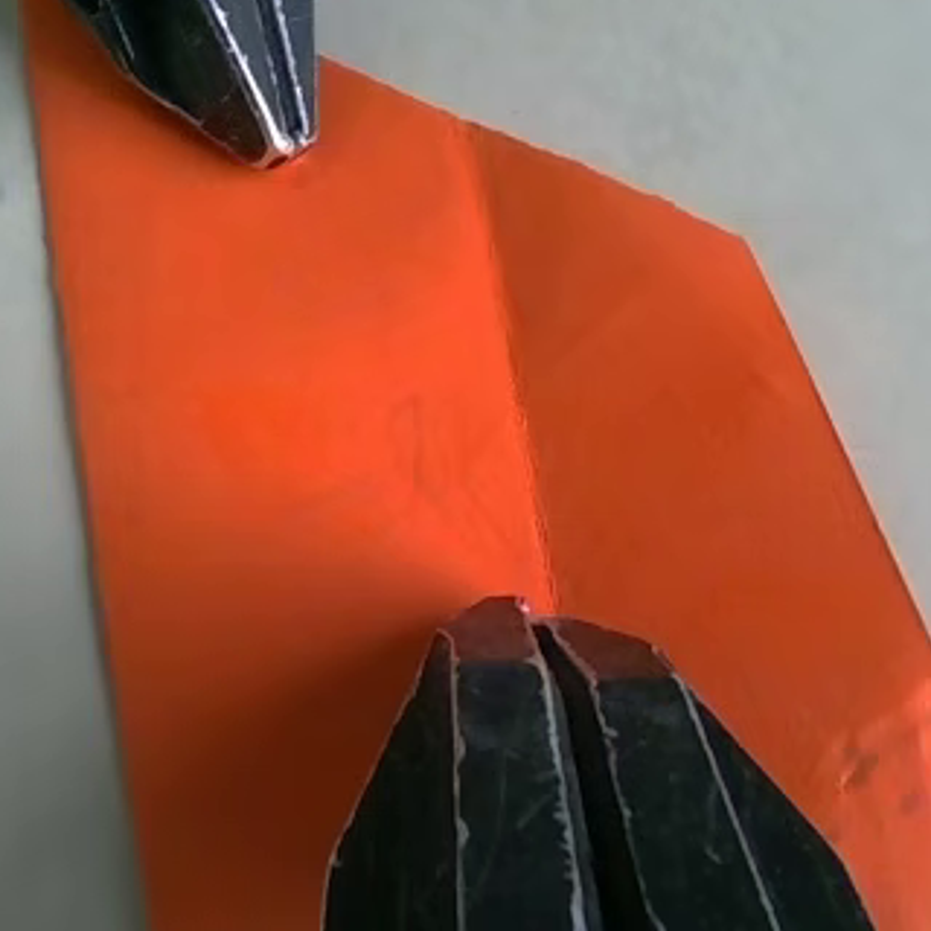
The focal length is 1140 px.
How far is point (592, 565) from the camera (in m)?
0.112
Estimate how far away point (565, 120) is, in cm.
14.2
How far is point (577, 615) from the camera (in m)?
0.109
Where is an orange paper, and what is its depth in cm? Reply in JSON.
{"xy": [397, 376], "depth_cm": 11.9}
